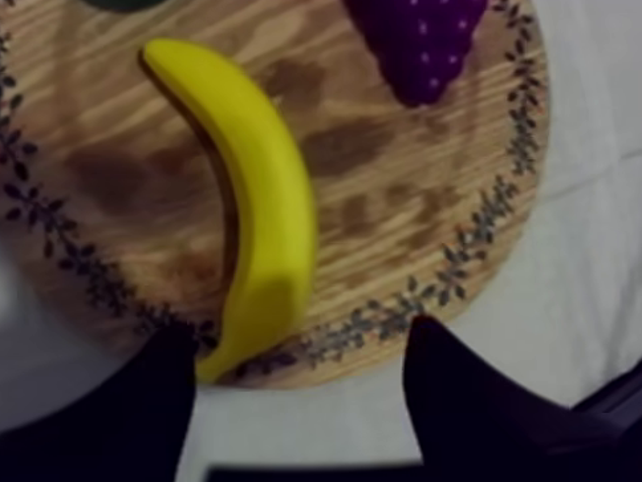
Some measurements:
> How far does the banana seen at (265,201) lie from the point of view of this shot? Measure in m.
0.220
> In this picture, how far from the camera is the round wooden board seen at (113,187)? Measure in m.
0.231
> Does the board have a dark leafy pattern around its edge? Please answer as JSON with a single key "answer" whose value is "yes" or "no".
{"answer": "yes"}
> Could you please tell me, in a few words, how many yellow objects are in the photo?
One yellow object.
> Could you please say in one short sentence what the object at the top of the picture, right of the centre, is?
It is a purple bunch of toy grapes with pale dots.
